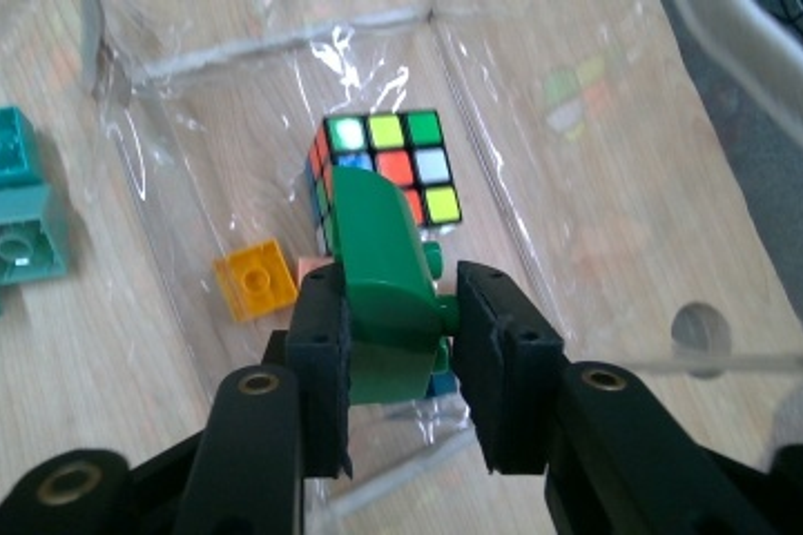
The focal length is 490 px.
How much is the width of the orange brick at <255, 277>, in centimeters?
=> Around 3.3 centimeters across.
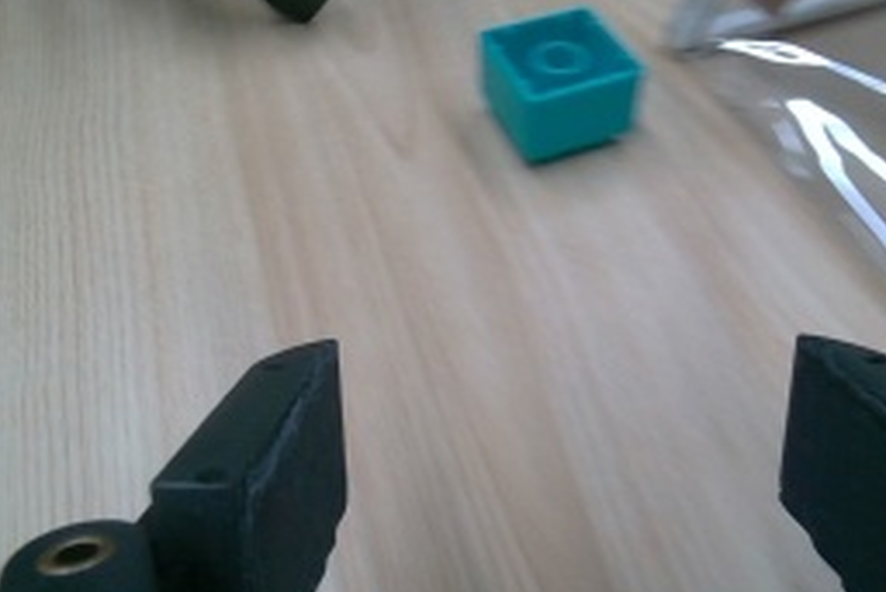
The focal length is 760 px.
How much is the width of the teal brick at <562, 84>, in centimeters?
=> Around 3.8 centimeters across.
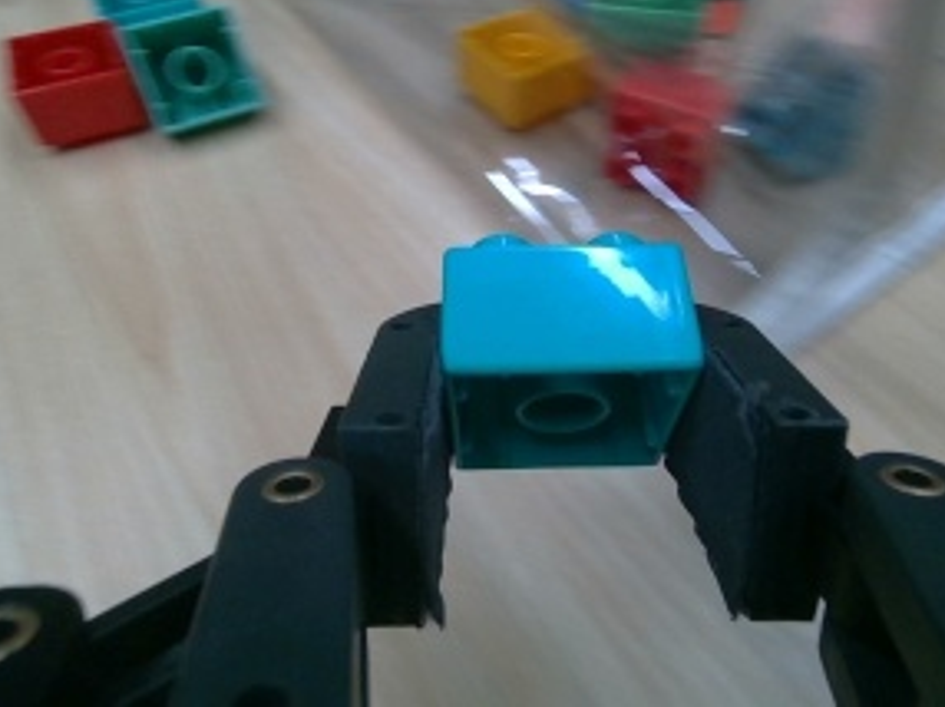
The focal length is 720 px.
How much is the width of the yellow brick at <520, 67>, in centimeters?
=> Around 4.1 centimeters across.
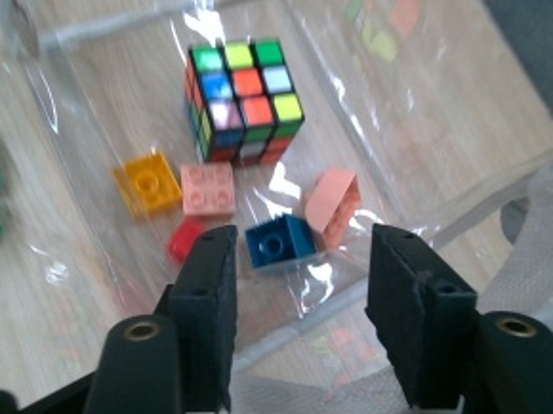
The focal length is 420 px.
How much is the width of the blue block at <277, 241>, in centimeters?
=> Around 2.7 centimeters across.
